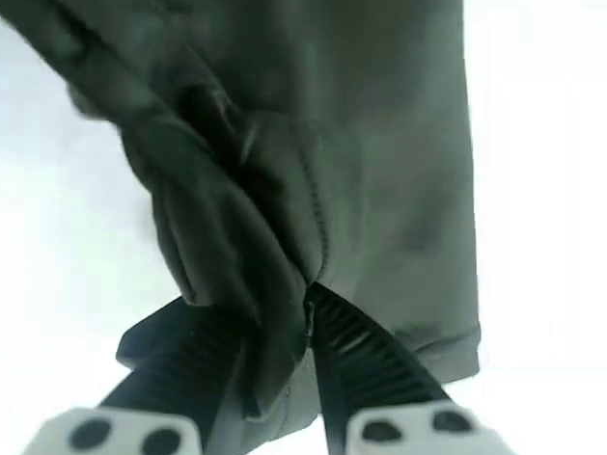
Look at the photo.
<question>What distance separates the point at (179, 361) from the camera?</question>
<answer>approximately 94mm</answer>
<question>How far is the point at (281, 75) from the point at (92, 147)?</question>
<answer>approximately 68mm</answer>
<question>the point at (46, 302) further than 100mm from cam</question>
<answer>yes</answer>
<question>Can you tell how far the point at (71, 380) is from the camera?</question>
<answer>approximately 179mm</answer>
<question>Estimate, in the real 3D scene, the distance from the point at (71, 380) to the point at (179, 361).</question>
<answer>approximately 114mm</answer>
